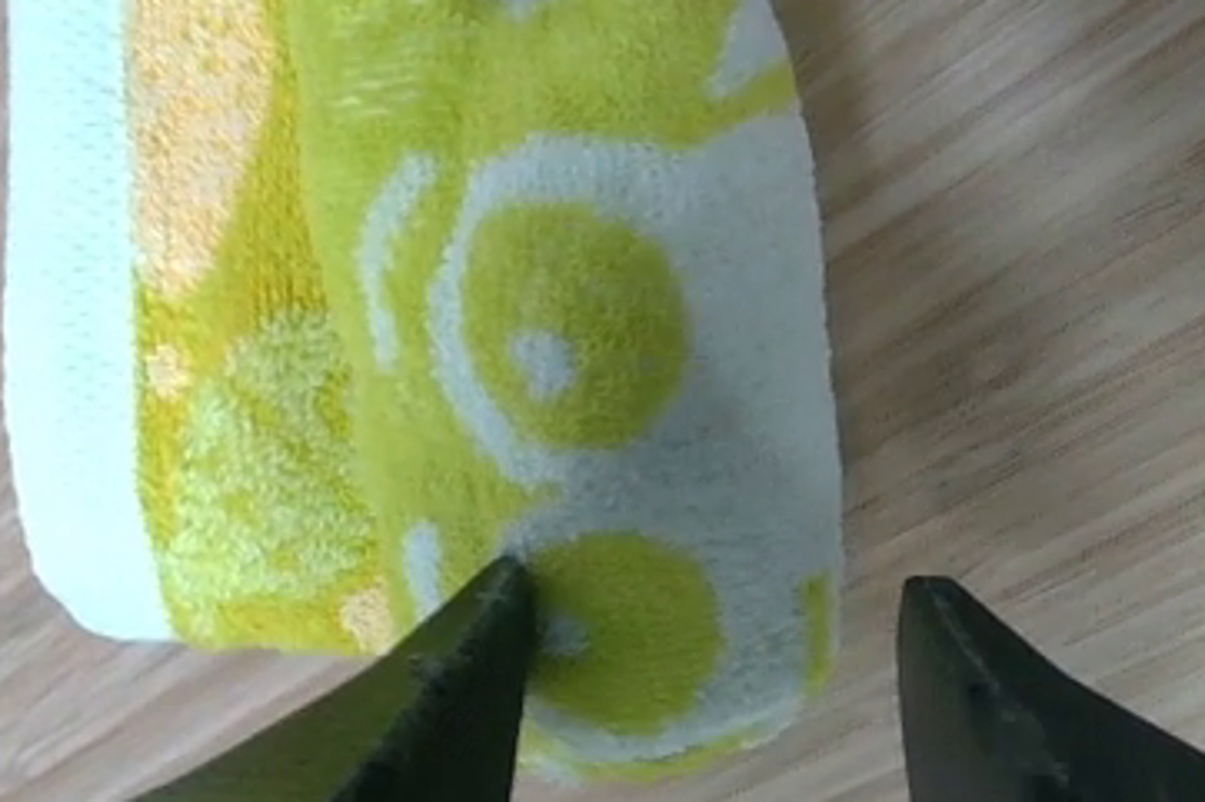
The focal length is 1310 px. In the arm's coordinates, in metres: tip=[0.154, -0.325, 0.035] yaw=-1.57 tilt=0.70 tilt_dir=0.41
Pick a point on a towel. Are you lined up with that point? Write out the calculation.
Towel: pixel (411, 277)
Spot straight below the gripper: (722, 609)
Gap right in the image ≈ -0.027 m
Gap up in the image ≈ 0.038 m
Image right, in the arm's axes = (cos(yaw), sin(yaw)) = (cos(-1.57), sin(-1.57)) = (0.001, -1.000)
Image up, in the arm's axes = (-sin(yaw), cos(yaw)) = (1.000, 0.001)
Move = gap right × image right + gap up × image up = -0.027 × (0.001, -1.000) + 0.038 × (1.000, 0.001) = (0.038, 0.027) m
Target = tip + move = (0.154, -0.325) + (0.038, 0.027) = (0.192, -0.298) m
Distance to move = √(0.038² + 0.027²) = 0.047 m
Lined up (within 0.02 m)? 0.047 ≥ 0.02, so no
